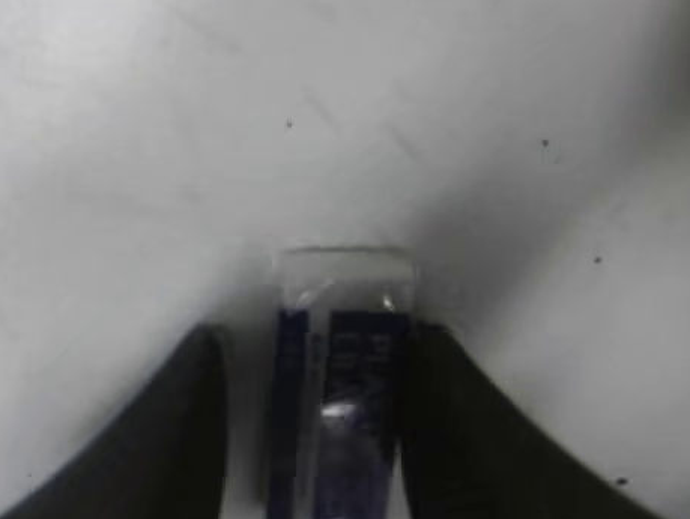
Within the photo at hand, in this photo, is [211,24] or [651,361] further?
[651,361]

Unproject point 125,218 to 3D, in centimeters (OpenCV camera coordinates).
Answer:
(-3.2, -0.6, 10.6)

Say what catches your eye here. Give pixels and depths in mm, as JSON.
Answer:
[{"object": "blue-and-white eraser", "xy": [335, 427], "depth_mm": 112}]

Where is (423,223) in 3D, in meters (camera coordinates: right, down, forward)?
(0.012, -0.005, 0.109)

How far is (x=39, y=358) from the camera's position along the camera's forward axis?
0.113 m

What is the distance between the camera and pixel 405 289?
0.106m

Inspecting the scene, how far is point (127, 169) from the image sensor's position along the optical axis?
0.338ft

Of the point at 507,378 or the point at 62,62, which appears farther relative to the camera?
the point at 507,378

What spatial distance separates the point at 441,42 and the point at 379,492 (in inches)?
2.67

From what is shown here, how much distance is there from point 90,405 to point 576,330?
77mm

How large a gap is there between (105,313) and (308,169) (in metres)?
0.038

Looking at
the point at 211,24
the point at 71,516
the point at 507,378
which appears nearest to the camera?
the point at 71,516

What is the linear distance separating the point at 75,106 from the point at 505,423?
7.0 cm

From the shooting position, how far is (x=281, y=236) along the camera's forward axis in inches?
4.25

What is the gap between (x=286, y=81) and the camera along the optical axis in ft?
0.328

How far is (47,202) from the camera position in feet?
0.342

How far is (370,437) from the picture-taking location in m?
0.112

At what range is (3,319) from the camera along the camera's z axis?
0.110 meters
